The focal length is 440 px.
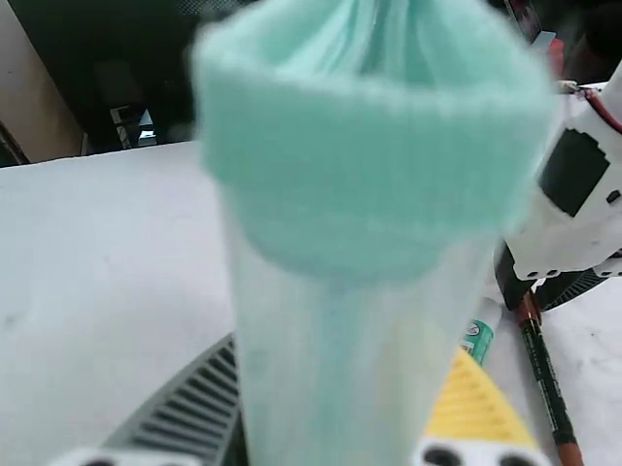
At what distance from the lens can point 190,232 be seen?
0.35 m

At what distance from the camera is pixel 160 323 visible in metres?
0.28

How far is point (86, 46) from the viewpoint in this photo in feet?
3.43

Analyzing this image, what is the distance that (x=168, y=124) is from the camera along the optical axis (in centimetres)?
61.1

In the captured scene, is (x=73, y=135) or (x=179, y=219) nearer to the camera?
(x=179, y=219)

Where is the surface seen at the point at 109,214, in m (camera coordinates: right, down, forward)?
(-0.168, -0.014, 0.367)

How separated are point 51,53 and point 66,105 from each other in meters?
0.15

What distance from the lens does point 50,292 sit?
1.004ft

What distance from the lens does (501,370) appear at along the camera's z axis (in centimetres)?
25.0

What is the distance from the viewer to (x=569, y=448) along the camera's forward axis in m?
0.21

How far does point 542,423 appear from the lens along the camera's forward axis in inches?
8.99

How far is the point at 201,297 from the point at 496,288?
198mm

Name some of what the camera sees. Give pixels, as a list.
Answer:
- pouch (369, 146)

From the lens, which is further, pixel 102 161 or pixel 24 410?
pixel 102 161

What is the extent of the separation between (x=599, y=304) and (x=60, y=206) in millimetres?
417

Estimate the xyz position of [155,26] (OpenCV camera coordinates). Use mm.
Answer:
(-176, -233, 501)

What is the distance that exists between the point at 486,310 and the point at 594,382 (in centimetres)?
6.7

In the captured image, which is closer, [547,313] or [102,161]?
[547,313]
